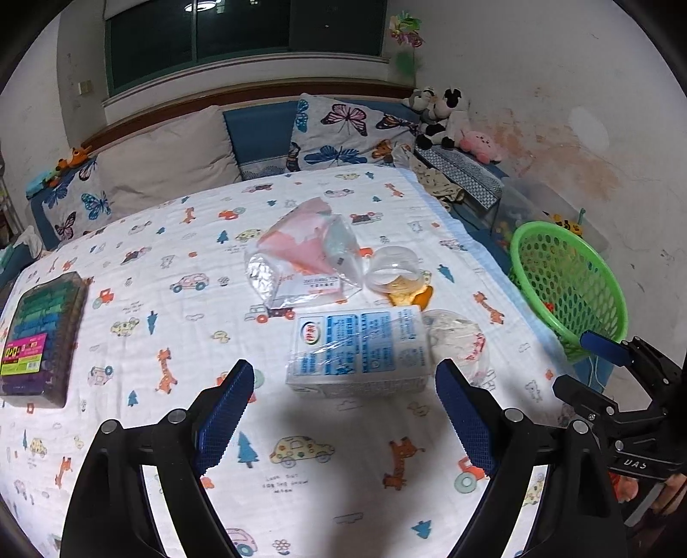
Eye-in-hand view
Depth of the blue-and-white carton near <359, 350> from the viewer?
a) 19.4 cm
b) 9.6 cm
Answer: a
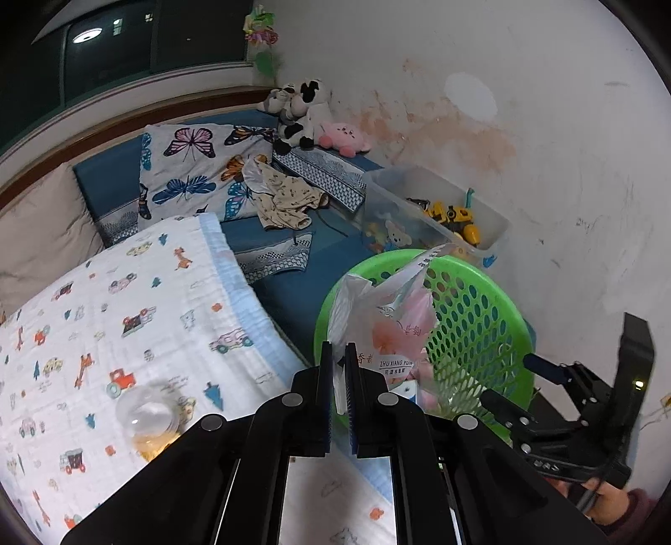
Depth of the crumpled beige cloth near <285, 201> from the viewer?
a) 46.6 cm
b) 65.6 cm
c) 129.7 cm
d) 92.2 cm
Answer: d
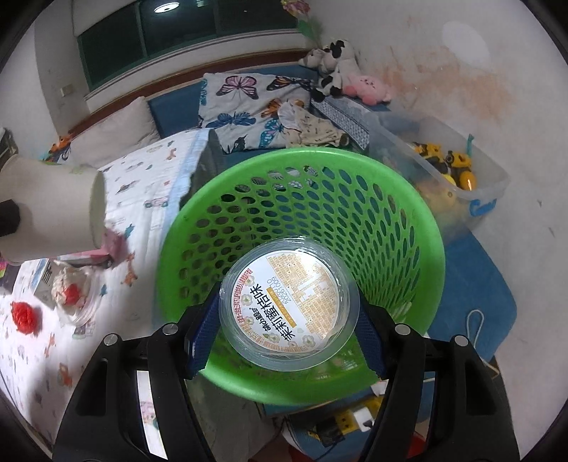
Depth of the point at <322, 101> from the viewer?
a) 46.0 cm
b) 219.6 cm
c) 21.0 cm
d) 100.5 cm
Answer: d
